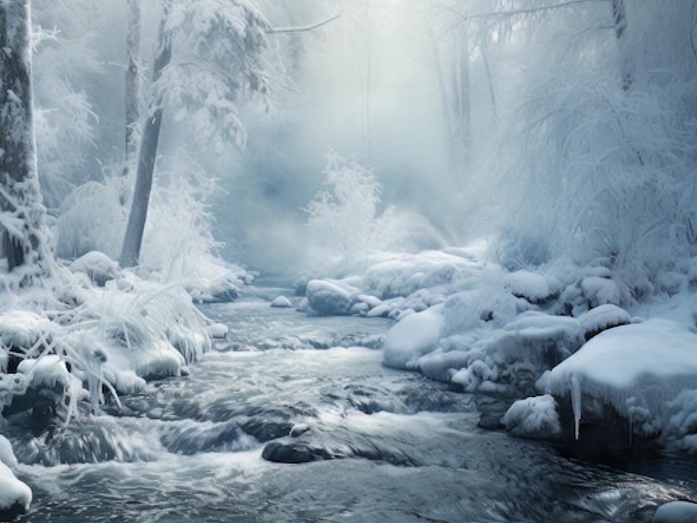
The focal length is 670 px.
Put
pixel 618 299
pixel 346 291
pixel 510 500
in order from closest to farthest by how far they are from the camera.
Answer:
pixel 510 500
pixel 618 299
pixel 346 291

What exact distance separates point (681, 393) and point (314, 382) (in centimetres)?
489

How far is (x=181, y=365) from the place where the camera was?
10.4 m

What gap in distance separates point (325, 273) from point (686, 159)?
13472mm

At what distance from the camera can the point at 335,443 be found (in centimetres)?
728

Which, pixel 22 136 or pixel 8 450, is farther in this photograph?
pixel 22 136

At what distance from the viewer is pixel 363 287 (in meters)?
20.3

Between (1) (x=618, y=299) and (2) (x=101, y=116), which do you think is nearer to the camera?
(1) (x=618, y=299)

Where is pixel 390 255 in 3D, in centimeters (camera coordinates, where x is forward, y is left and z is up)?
(2282, -142, 21)

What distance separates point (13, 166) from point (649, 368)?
8.44m

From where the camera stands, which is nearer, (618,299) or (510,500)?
(510,500)

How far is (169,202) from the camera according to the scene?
1780 cm

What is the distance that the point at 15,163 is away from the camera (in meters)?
9.21

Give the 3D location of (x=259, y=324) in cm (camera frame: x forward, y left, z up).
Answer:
(1548, 207, -146)

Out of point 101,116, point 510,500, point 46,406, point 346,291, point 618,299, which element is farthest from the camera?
point 101,116

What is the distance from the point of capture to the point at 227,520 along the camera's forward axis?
17.9 feet

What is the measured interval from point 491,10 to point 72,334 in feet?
36.9

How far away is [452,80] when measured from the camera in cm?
3403

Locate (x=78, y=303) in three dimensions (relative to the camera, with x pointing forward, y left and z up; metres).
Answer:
(9.45, 3.86, -0.60)

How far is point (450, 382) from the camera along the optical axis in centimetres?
1034

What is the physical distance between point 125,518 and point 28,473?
4.83 ft

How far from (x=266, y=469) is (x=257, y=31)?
28.9 ft

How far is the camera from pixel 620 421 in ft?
24.3
